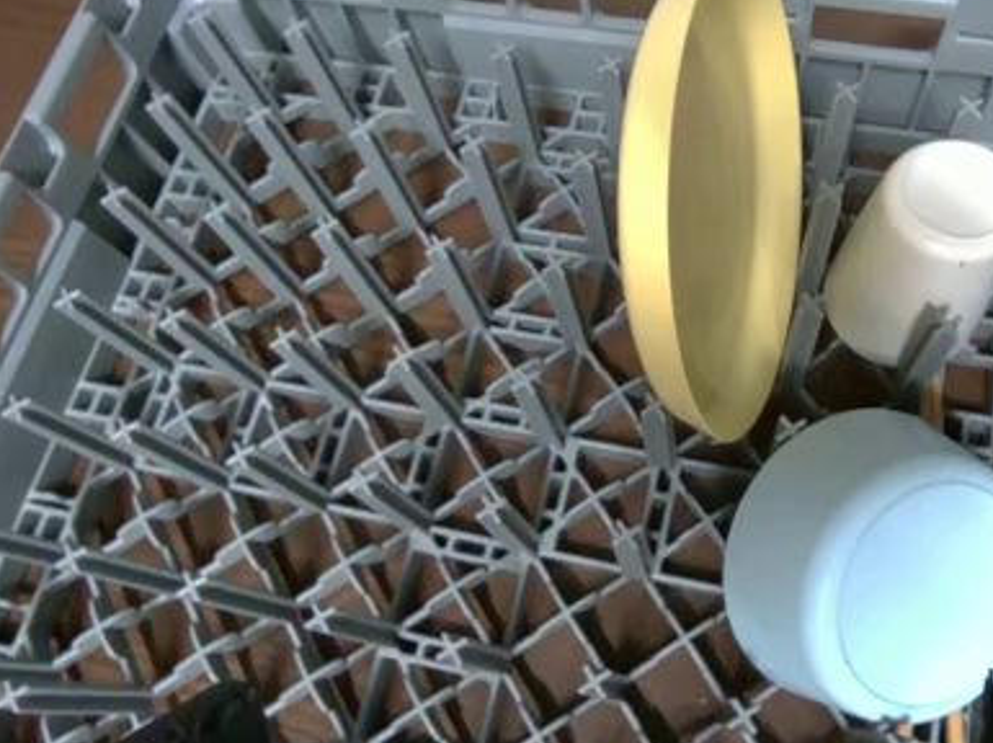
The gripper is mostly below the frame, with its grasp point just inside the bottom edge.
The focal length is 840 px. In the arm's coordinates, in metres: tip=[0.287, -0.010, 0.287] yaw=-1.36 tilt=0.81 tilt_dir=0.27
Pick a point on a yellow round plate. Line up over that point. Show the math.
Yellow round plate: at (707, 140)
Spot straight below the gripper: (647, 731)
Gap right in the picture: about 0.027 m
Gap up in the picture: about 0.231 m
Picture right, in the arm's axes = (cos(yaw), sin(yaw)) = (cos(-1.36), sin(-1.36)) = (0.209, -0.978)
Picture up, in the arm's axes = (-sin(yaw), cos(yaw)) = (0.978, 0.209)
Move = gap right * picture right + gap up * picture up = 0.027 * (0.209, -0.978) + 0.231 * (0.978, 0.209) = (0.232, 0.022) m
Target = tip + move = (0.287, -0.010) + (0.232, 0.022) = (0.519, 0.012) m
Distance to move = sqrt(0.232^2 + 0.022^2) = 0.233 m
Already lined up (within 0.02 m)? 0.233 >= 0.02, so no
